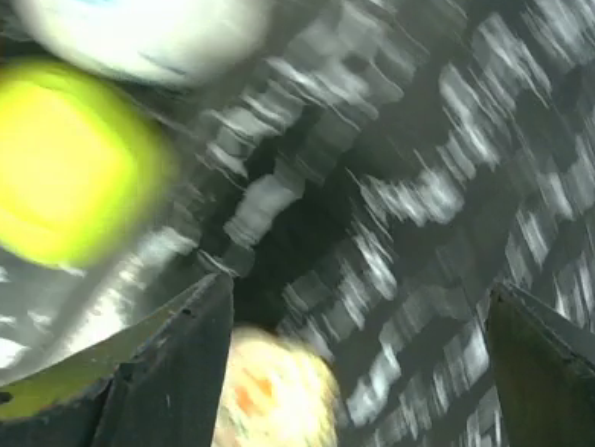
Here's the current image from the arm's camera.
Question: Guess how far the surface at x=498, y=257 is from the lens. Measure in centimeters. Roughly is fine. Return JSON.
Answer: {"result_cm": 44}

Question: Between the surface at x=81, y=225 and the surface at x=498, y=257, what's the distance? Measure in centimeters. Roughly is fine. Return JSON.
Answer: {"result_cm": 29}

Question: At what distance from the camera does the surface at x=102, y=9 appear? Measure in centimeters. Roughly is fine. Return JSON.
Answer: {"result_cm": 28}

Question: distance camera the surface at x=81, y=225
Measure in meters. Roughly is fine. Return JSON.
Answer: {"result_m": 0.32}

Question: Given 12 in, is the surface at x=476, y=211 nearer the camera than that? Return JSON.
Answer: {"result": false}

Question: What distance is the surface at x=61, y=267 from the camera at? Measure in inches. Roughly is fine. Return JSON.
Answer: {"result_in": 15}

